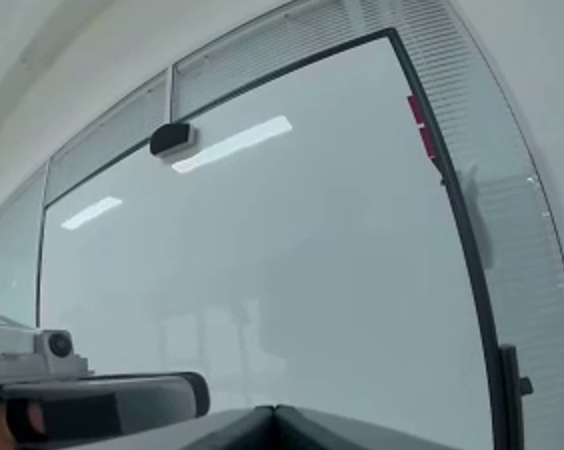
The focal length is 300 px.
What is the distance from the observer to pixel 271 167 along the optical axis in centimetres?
56.3

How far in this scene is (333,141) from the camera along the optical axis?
0.52 metres

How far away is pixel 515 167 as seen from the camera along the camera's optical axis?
0.65m

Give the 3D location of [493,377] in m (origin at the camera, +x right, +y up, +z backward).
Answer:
(0.284, -0.196, -0.325)

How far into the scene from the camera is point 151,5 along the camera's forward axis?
161.0 centimetres

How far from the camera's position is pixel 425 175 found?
17.42 inches

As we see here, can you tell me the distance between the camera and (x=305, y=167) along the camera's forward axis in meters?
0.53

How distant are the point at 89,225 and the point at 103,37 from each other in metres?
1.83

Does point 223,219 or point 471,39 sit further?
point 471,39

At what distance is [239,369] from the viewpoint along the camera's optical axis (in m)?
0.49

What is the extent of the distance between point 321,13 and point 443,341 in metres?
1.21

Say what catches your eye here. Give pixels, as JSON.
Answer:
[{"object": "glass partition", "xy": [287, 287]}]

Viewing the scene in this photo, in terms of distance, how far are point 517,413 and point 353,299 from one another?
0.28 m

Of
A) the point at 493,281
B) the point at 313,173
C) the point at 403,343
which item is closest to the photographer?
the point at 403,343

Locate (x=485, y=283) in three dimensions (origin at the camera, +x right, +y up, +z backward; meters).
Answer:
(0.277, -0.074, -0.362)

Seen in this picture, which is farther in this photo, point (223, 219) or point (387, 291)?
point (223, 219)

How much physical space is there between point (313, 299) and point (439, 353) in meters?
0.20

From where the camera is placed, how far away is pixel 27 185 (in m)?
1.84
